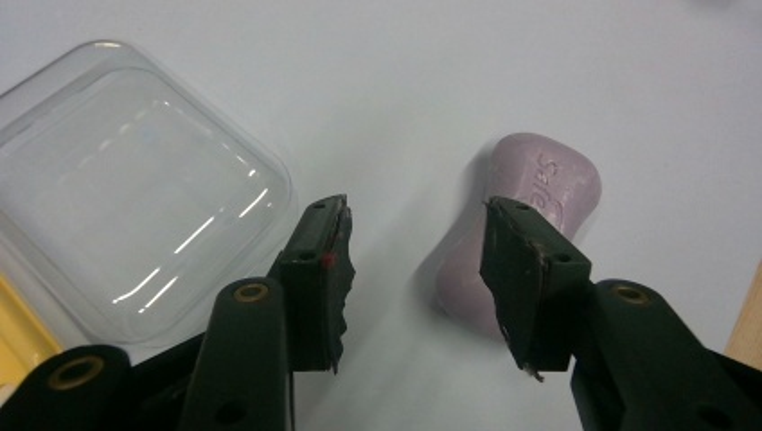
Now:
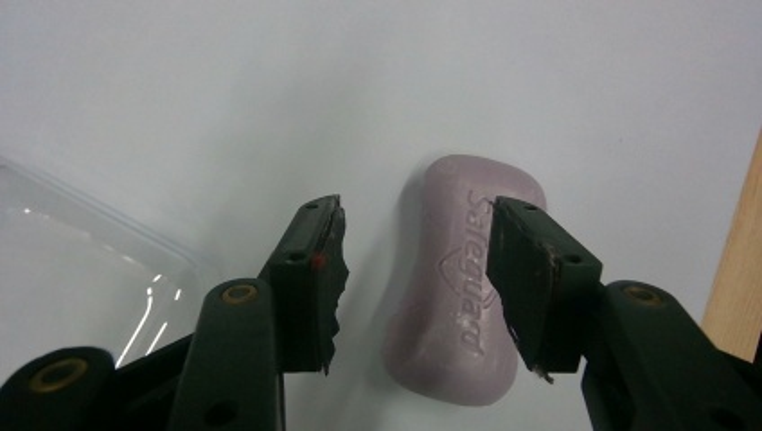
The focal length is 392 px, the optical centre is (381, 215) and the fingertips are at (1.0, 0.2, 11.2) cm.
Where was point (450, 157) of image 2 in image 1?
[519, 134]
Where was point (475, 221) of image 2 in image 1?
[542, 178]
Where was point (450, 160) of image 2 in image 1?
[518, 137]
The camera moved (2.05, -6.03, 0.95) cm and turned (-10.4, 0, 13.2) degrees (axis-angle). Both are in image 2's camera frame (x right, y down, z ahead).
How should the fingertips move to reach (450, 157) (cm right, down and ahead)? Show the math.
In image 1: (519, 134)
Lens distortion: small
Corrected for the turn = (519, 134) rotated by (10.4, 0, -13.2) degrees = (496, 24)
Shift in y = 24 − 157 = -133 px
Pixels from centre = 24 − 215 = -191 px
Depth = (focal length × move down − pixels from centre × move ahead) ÷ shift = (392 × (-6.03) − (-191) × 0.95) ÷ (-133) = (-2363.76 − (-181.45)) ÷ (-133) = -2182.31 ÷ (-133) = 16.4 cm
Right of the camera = (x − centre x) × depth ÷ focal length = (450 − 381) × 16.4 ÷ 392 = 2.9 cm
Down from the camera = (y − centre y) × depth ÷ focal length = (157 − 215) × 16.4 ÷ 392 = -2.4 cm
Offset = (right, down, depth) − fingertips = (2.9, -2.4, 16.4) − (1.0, 0.2, 11.2) = (1.9, -2.6, 5.2) cm
If I closed now, would that point be between the fingertips? no
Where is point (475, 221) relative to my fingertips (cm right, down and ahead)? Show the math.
In image 1: (542, 178)
Lens distortion: small
Corrected for the turn = (542, 178) rotated by (10.4, 0, -13.2) degrees = (527, 67)
Shift in y = 67 − 221 = -154 px
Pixels from centre = 67 − 215 = -148 px
Depth = (focal length × move down − pixels from centre × move ahead) ÷ shift = (392 × (-6.03) − (-148) × 0.95) ÷ (-154) = (-2363.76 − (-140.6)) ÷ (-154) = -2223.16 ÷ (-154) = 14.4 cm
Right of the camera = (x − centre x) × depth ÷ focal length = (475 − 381) × 14.4 ÷ 392 = 3.5 cm
Down from the camera = (y − centre y) × depth ÷ focal length = (221 − 215) × 14.4 ÷ 392 = 0.2 cm
Offset = (right, down, depth) − fingertips = (3.5, 0.2, 14.4) − (1.0, 0.2, 11.2) = (2.5, 0.0, 3.2) cm
If I closed now, would that point be between the fingertips? no
